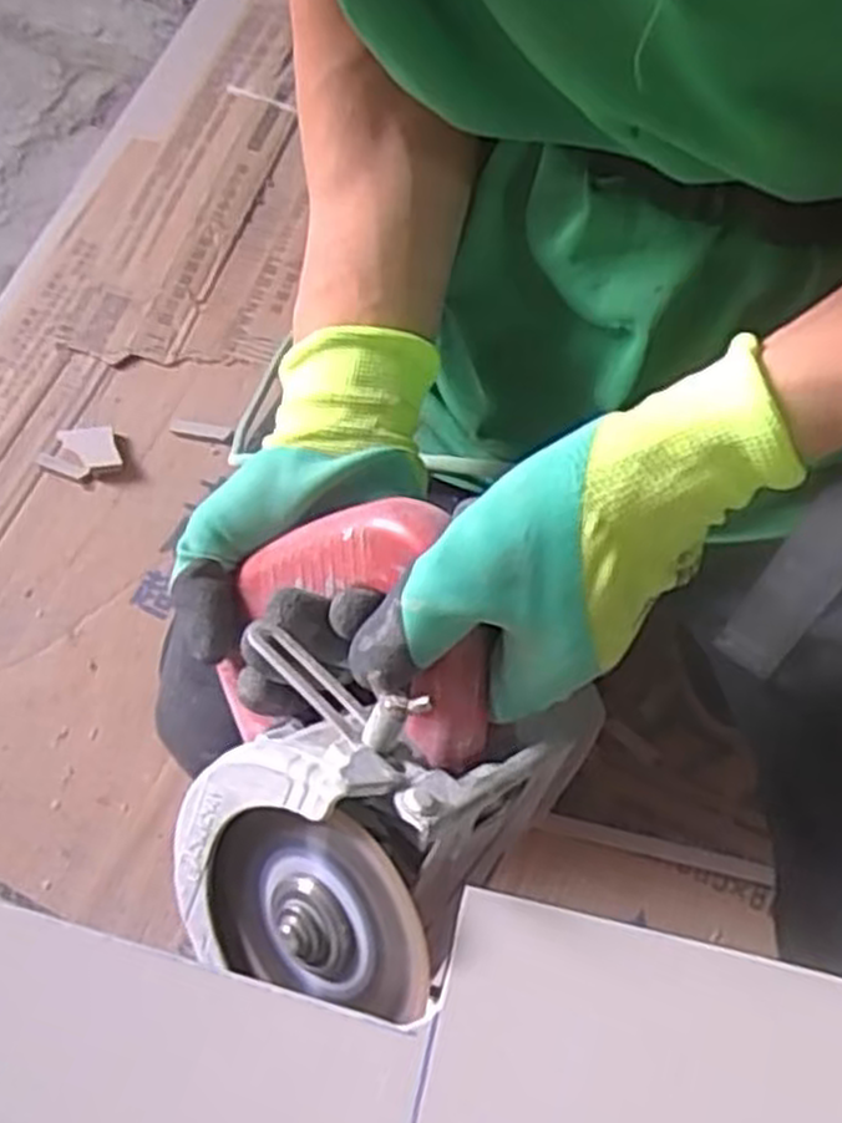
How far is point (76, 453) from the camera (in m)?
0.81
